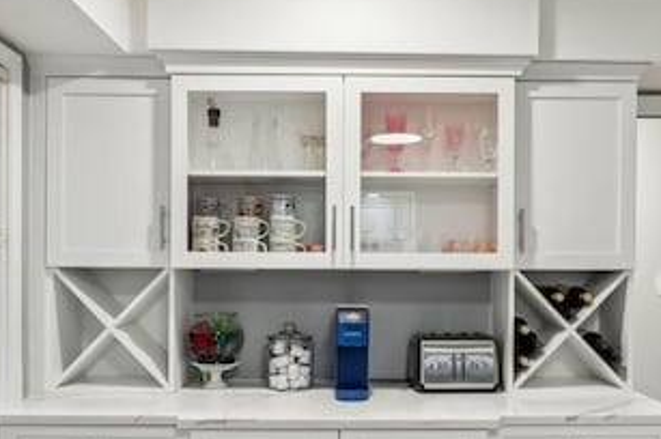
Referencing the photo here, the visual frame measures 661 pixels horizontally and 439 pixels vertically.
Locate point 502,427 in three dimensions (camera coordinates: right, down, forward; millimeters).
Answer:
(557, 674, 2158)

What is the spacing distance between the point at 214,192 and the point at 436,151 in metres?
0.89

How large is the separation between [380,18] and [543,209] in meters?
0.91

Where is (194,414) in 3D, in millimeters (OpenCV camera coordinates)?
(-434, 630, 2181)

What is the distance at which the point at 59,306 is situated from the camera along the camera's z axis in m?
2.63

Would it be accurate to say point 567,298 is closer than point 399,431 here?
No

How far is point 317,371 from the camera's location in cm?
278

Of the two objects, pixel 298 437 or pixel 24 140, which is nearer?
pixel 298 437

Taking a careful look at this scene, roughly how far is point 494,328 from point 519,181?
0.60m

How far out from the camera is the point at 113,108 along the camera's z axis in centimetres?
263

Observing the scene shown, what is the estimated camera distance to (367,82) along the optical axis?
100 inches

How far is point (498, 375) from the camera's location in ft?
8.39

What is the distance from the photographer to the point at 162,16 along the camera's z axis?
2497mm

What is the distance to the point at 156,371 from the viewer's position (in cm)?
259

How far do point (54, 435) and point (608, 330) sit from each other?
2.10 meters

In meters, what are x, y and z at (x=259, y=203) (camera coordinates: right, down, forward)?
(-0.27, -0.05, 2.69)

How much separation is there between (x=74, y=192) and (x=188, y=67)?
62cm

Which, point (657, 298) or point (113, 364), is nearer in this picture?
point (113, 364)

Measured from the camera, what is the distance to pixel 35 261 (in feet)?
8.43

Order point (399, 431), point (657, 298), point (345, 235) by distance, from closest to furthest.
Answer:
point (399, 431) < point (345, 235) < point (657, 298)

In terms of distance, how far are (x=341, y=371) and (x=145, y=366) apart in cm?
76

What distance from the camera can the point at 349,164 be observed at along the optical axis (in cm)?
253

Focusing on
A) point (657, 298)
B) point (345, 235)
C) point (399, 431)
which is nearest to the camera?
point (399, 431)
